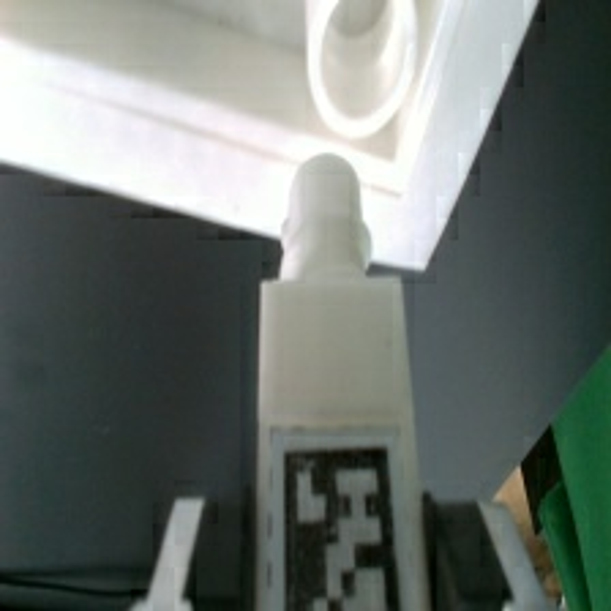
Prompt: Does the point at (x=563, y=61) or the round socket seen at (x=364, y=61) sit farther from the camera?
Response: the point at (x=563, y=61)

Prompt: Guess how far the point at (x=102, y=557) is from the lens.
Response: 0.35 m

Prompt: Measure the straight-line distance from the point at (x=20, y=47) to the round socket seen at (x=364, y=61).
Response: 0.10 m

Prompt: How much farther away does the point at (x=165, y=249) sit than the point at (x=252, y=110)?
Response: 0.06 m

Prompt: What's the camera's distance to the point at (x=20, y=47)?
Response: 0.13 m

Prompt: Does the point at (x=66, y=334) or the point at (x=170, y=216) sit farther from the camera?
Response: the point at (x=66, y=334)

